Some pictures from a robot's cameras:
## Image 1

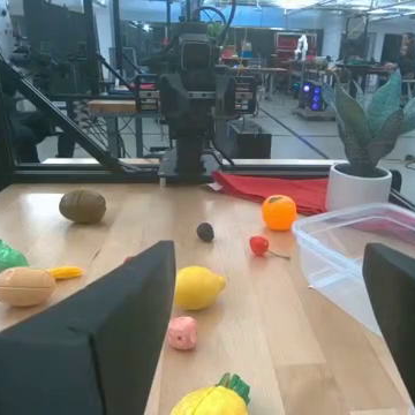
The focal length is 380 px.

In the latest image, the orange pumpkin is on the right.
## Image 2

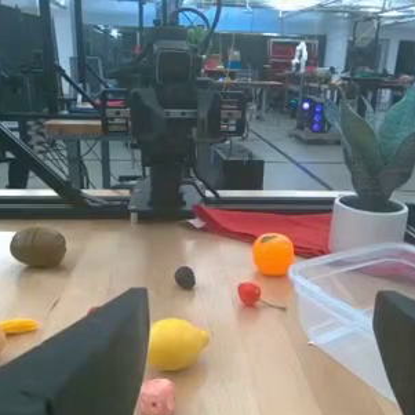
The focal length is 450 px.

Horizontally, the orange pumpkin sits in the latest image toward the right.
